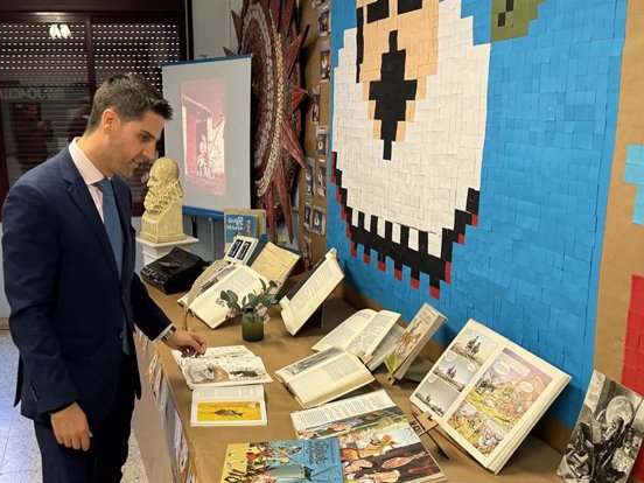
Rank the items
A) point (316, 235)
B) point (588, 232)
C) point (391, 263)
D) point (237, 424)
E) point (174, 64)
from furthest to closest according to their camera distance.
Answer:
1. point (174, 64)
2. point (316, 235)
3. point (391, 263)
4. point (237, 424)
5. point (588, 232)

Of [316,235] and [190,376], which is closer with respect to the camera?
[190,376]

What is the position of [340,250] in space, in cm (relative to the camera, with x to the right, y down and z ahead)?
(8, 4, 269)

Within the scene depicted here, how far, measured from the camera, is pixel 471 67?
171cm

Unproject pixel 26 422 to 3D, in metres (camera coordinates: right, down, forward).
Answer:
(-1.60, 0.98, 3.40)

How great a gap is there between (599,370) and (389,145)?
113 cm

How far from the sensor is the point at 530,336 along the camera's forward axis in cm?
156

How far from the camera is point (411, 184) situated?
206cm

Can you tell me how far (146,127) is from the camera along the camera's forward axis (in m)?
1.62

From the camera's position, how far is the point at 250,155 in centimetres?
375

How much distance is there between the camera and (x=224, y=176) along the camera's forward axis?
4009 mm

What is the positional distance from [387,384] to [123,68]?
3967mm

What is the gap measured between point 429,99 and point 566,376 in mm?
940

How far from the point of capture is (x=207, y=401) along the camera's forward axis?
68.1 inches

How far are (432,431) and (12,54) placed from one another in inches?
178

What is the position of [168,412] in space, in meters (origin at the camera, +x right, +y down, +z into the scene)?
(-0.47, 0.52, 1.92)

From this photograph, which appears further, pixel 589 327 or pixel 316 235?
pixel 316 235

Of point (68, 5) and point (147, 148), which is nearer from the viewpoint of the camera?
point (147, 148)

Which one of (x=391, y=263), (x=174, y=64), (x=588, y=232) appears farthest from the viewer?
(x=174, y=64)

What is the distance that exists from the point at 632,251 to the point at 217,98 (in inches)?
126

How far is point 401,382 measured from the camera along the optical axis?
72.8 inches

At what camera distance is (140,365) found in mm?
2885

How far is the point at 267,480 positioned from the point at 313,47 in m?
2.14
